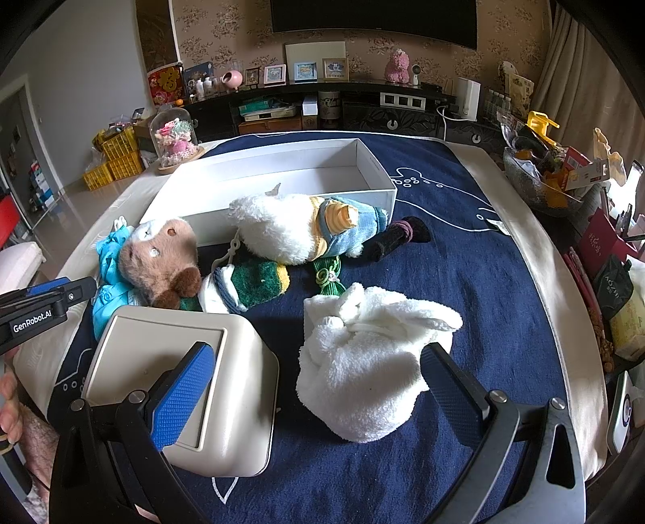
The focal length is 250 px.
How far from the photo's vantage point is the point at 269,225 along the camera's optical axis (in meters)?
0.175

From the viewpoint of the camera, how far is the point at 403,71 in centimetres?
93.0

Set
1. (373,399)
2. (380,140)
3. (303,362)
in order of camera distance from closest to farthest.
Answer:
1. (373,399)
2. (303,362)
3. (380,140)

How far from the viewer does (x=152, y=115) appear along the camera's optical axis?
127.1cm

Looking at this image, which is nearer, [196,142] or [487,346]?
[487,346]

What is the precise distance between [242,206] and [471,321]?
0.211 m

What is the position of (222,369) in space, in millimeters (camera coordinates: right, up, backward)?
(-48, -50, -115)

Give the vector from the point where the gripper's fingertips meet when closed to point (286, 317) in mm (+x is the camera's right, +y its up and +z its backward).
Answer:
(-25, -1, -77)

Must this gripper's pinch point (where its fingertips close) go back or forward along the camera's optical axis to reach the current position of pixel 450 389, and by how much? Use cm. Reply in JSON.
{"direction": "back", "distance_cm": 5.3}

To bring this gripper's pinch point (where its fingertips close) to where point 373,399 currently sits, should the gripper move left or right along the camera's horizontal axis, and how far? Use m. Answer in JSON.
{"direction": "right", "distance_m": 0.028}

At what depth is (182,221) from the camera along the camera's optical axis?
8.16 inches

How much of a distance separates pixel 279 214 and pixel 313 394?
0.119 m

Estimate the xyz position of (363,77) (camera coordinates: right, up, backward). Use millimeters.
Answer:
(303, 1215, -1164)

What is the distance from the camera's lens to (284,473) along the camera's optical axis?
0.124 meters

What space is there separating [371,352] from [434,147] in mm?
508

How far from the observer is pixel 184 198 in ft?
1.102

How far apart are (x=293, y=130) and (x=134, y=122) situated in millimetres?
1380

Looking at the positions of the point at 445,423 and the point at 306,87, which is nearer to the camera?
the point at 445,423

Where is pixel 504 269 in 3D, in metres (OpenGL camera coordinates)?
(0.215, 0.005, -0.221)

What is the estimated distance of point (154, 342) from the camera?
125mm

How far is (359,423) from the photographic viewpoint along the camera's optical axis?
11.3cm

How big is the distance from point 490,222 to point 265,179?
342 millimetres

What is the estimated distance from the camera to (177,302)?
0.178 meters

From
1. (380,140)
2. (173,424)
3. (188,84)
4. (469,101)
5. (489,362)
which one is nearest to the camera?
(173,424)

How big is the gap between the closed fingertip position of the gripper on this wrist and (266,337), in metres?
0.078

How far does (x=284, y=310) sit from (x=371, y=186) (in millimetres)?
217
